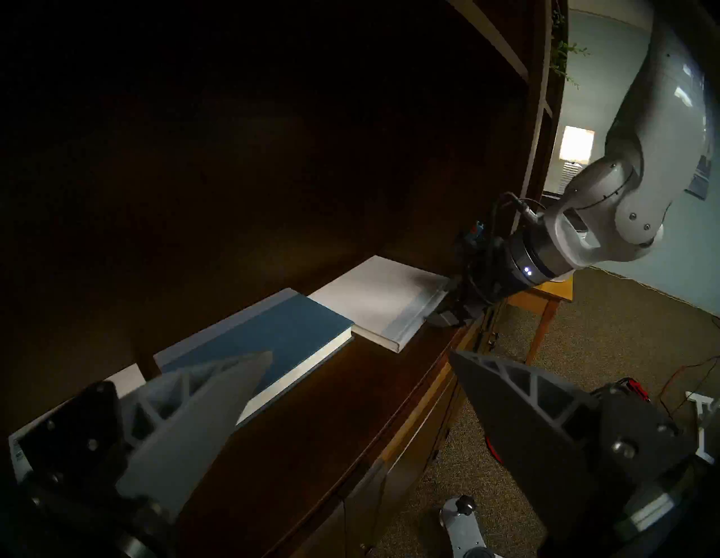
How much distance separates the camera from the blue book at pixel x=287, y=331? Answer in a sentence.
The distance between the camera and the blue book at pixel x=287, y=331 comes out to 394 mm.

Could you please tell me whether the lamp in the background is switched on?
Yes, it is lit.

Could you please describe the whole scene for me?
Several books lie flat on a dark wooden shelf, with the dark fingers of a gripper in the foreground. A grey and black robot arm reaches in from the right towards one of the books. Beyond the shelf there is a carpeted floor, a pale wall and a lit lamp.

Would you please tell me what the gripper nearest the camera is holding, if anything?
Nothing; its jaws are open.

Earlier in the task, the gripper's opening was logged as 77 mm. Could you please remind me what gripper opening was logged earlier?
The gripper opening was logged as 77 mm.

